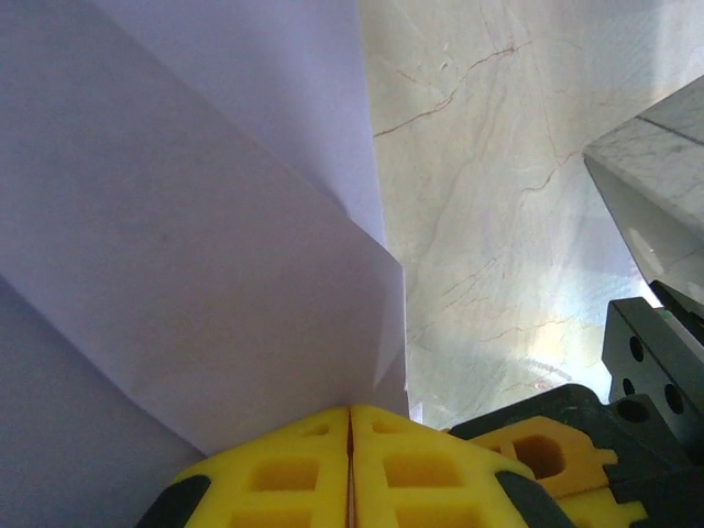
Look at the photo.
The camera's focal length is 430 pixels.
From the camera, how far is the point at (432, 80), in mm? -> Maybe 101 mm.
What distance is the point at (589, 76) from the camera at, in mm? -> The camera is 176 mm from the point at (589, 76).
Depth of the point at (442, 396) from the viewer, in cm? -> Depth: 12.9 cm.
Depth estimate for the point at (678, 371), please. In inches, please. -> It's roughly 3.8 in from the lens.
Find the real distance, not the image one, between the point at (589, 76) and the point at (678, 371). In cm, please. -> My estimate is 13.1 cm.
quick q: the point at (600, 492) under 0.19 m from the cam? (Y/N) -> Y
